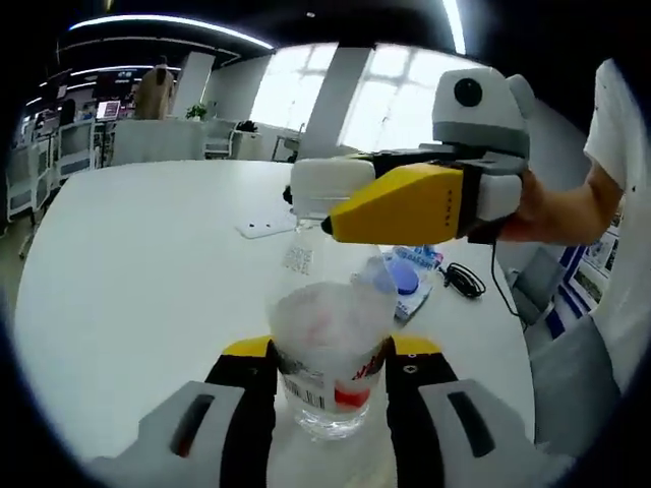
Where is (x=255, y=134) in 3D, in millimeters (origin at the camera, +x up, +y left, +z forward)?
(1669, 1179, 2895)

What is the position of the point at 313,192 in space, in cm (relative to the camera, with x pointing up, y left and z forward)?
(1.7, 0.6, 7.2)

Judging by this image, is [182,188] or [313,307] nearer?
[313,307]

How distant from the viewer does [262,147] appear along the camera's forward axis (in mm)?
3368

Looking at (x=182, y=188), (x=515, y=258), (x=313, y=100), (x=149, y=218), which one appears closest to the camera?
(x=149, y=218)

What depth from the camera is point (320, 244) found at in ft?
0.252

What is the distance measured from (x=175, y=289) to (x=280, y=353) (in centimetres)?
18.7

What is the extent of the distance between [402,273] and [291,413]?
0.304 metres

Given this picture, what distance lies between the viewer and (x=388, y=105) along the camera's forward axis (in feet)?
7.637

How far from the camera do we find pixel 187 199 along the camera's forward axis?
0.384 meters

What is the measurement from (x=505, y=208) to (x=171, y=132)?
1.049m

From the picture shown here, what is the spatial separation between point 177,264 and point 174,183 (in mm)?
351

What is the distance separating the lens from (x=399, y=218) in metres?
0.062

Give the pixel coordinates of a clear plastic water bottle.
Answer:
(329, 337)

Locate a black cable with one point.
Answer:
[464,282]

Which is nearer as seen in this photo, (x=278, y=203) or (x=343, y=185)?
(x=343, y=185)

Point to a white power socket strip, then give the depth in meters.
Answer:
(262,225), 0.395 meters

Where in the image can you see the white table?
[132,264]

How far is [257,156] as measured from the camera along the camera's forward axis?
10.346ft

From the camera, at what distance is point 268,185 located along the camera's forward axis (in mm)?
633

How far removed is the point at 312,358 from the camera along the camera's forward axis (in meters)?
0.077
